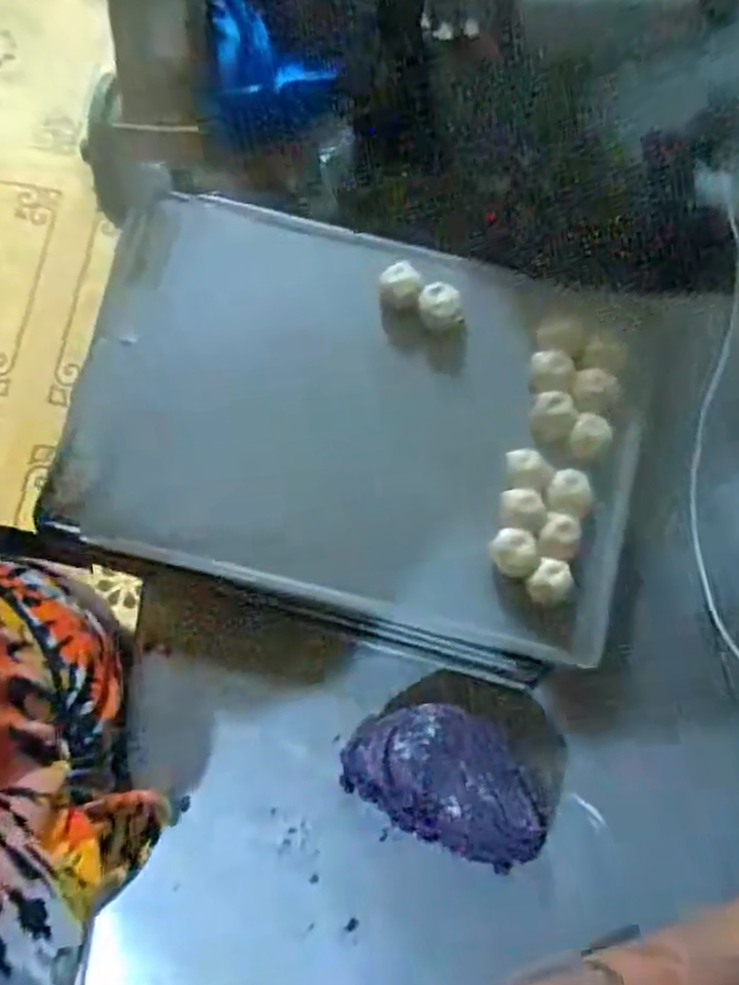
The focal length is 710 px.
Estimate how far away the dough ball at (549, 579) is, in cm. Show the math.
Opposite edges: (525, 582), (573, 582)
Real span ≈ 4.1 cm
Span in the image = 573 - 525 = 48 px
Distance from the camera = focal length * real span / span in the image = 710 * 4.1 / 48 = 60.6 cm
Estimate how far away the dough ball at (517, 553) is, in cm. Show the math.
Opposite edges: (514, 528), (514, 579)
Real span ≈ 4.4 cm
Span in the image = 579 - 528 = 51 px
Distance from the camera = focal length * real span / span in the image = 710 * 4.4 / 51 = 61.3 cm
